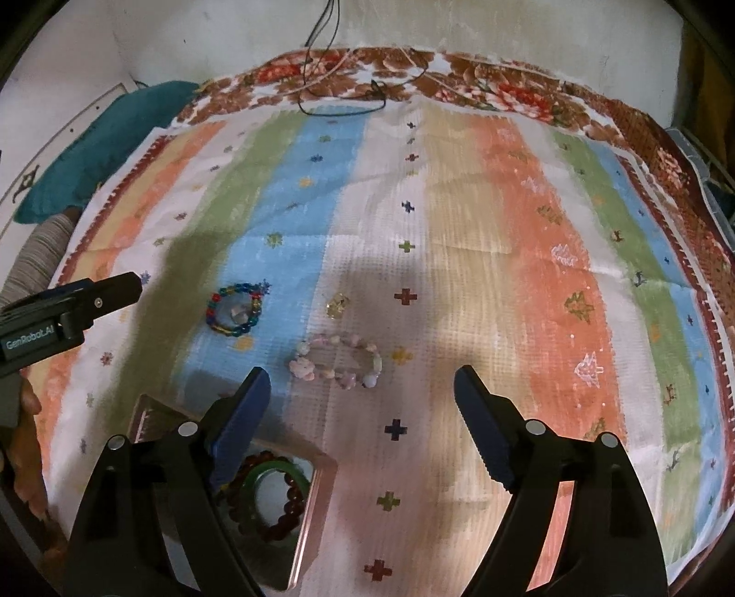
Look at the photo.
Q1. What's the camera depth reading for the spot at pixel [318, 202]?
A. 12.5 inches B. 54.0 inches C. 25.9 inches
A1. A

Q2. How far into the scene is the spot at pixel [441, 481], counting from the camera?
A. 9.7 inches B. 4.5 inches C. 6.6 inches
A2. C

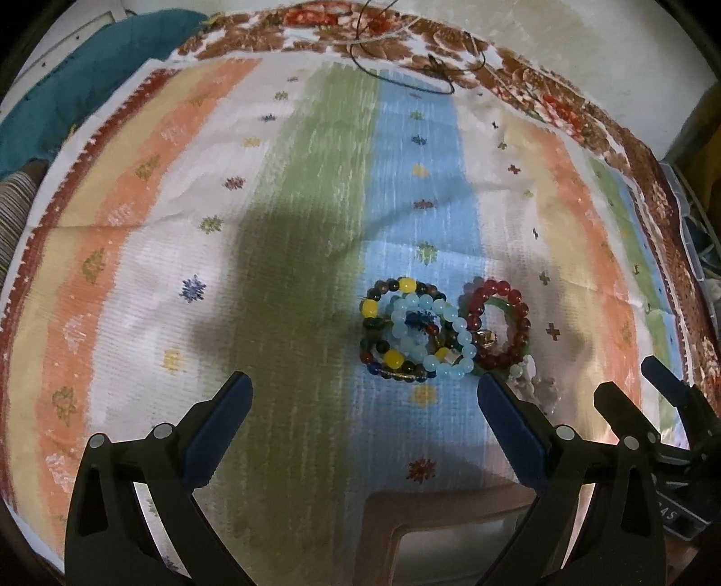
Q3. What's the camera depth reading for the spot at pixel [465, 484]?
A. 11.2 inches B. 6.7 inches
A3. B

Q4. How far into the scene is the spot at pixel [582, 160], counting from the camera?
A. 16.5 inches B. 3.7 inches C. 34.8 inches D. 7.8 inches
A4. A

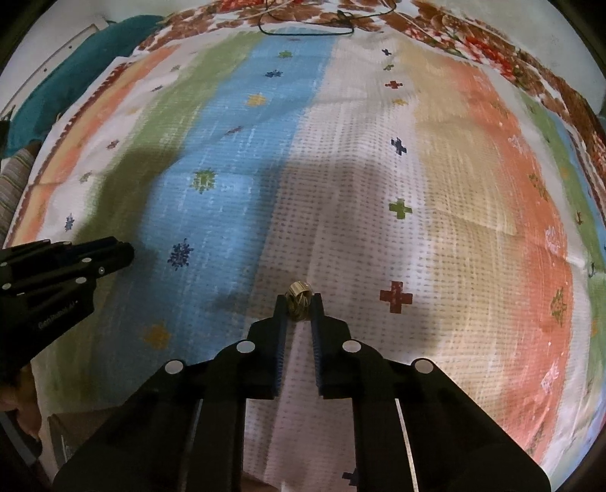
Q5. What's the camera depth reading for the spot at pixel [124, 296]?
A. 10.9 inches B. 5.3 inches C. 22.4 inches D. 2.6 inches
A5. B

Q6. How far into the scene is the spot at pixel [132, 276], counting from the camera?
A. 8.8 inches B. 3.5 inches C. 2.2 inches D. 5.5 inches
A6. D

